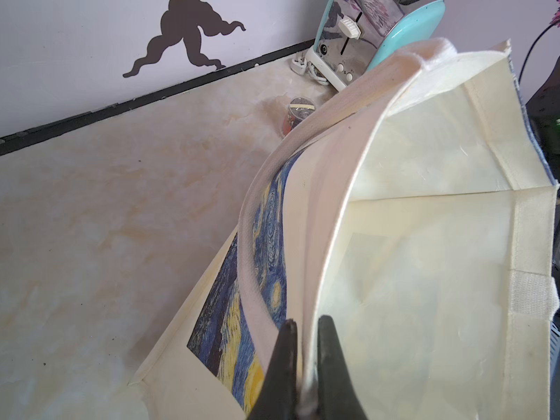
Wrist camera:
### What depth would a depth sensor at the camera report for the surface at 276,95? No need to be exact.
50cm

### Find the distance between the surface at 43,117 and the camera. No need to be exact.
39cm

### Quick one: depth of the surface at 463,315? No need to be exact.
22cm

